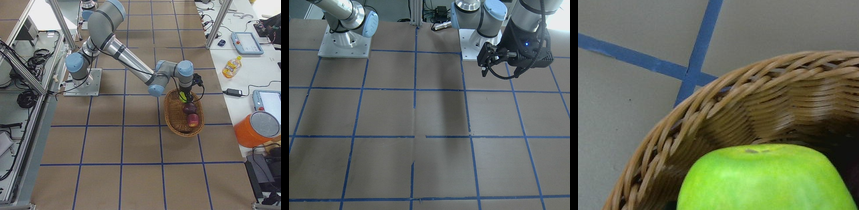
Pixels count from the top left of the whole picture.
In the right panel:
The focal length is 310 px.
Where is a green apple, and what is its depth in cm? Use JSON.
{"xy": [770, 205], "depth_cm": 13.8}
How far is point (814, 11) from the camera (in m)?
0.231
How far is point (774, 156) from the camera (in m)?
0.151
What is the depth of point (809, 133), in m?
0.209
